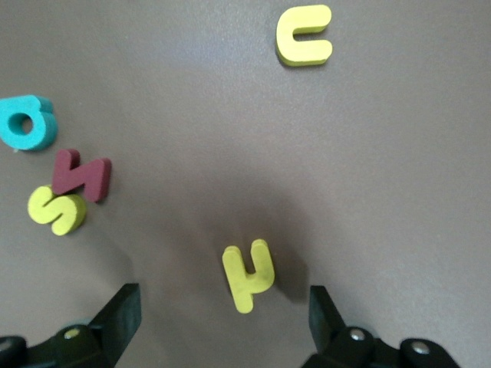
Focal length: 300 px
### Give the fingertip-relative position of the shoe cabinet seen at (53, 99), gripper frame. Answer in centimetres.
Not found

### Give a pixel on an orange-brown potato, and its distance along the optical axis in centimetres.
Not in the image

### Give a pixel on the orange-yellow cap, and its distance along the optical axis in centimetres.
Not in this picture

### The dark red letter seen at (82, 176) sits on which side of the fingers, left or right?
Left

